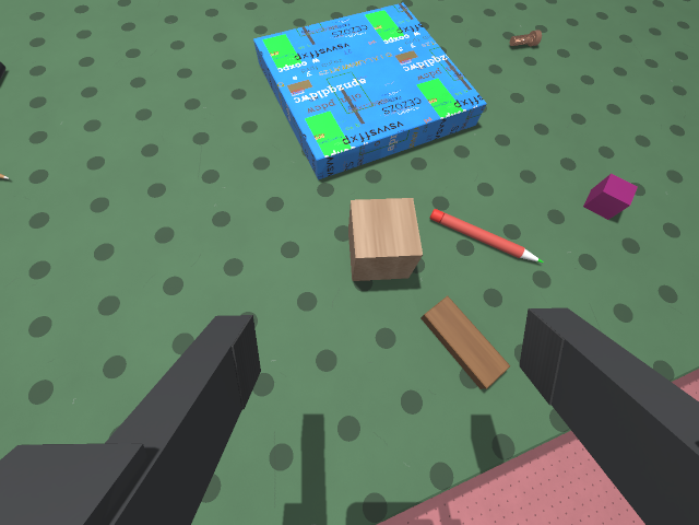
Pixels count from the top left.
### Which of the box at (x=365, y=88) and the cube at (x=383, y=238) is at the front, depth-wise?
the cube

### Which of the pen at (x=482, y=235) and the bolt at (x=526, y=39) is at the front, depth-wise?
the pen

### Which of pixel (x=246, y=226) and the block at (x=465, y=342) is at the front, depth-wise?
the block at (x=465, y=342)

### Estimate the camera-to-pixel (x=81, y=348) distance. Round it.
23 centimetres

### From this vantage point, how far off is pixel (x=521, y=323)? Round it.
26 centimetres

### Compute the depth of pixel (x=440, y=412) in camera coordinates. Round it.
23 centimetres

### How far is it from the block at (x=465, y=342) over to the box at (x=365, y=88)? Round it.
25 centimetres

